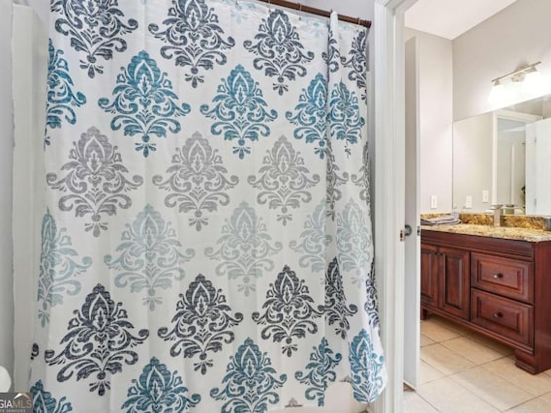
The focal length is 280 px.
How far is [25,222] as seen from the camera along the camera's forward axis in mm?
1005

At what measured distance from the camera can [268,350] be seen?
1.16m

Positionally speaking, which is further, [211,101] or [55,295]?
[211,101]

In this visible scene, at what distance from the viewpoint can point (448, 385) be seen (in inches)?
66.2

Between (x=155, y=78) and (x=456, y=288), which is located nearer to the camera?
(x=155, y=78)

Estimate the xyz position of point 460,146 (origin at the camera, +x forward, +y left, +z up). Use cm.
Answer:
(282, -191, 62)

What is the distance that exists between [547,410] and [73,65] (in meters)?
2.70

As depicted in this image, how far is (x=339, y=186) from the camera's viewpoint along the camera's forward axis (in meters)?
1.23

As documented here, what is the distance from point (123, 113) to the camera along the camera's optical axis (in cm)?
100

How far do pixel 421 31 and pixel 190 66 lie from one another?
277 centimetres

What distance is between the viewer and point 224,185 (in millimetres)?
1112

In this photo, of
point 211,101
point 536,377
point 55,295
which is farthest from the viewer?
point 536,377

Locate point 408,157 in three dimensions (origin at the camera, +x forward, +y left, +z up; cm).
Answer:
(162, -78, 29)

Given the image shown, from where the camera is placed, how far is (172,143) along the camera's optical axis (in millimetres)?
1049

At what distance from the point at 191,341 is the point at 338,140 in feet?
3.35

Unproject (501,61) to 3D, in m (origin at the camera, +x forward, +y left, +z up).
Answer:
(2.47, -2.04, 1.31)

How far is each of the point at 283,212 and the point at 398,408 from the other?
112 cm

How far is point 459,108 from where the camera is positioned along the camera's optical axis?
2.85m

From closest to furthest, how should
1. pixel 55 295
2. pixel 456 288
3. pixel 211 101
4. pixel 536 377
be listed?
pixel 55 295, pixel 211 101, pixel 536 377, pixel 456 288

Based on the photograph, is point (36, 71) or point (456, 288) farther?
point (456, 288)

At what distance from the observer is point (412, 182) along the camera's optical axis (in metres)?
1.60

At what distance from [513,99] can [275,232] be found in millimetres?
2624

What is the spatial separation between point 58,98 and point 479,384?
8.39 feet
